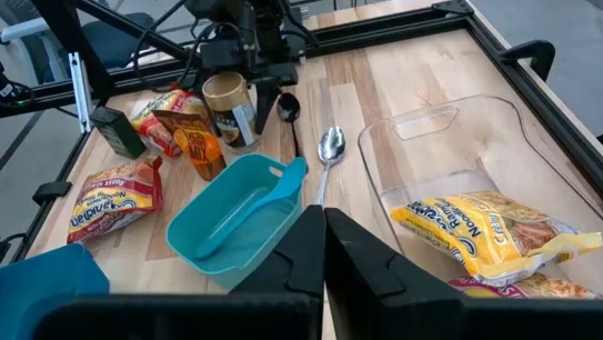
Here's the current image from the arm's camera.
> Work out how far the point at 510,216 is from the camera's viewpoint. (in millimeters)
Around 324 millimeters.
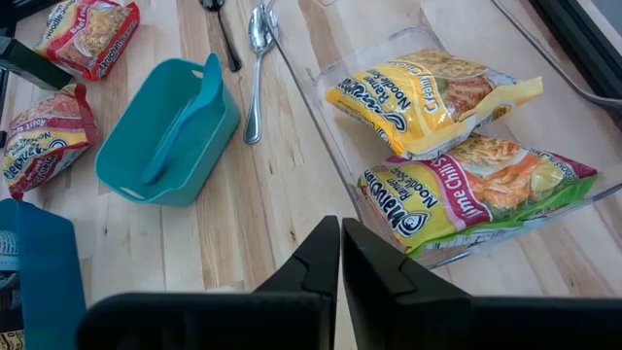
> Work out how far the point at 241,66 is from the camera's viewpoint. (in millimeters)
Around 398 millimeters.
